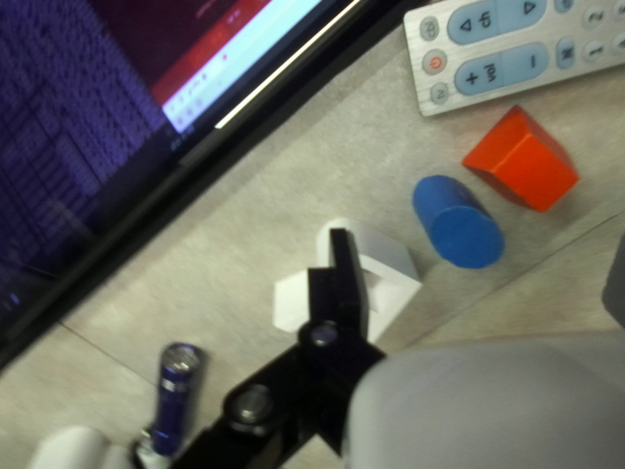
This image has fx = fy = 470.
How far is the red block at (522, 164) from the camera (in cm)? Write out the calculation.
Real span ≈ 4.9 cm
Endpoints: (488, 132), (558, 199)
Span in the image = √((558 - 488)² + (199 - 132)²) = 97 px
Distance = focal length × real span / span in the image = 470 × 4.9 / 97 = 23.7 cm
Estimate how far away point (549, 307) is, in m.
0.316
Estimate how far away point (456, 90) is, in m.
0.219
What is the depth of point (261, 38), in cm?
21.5
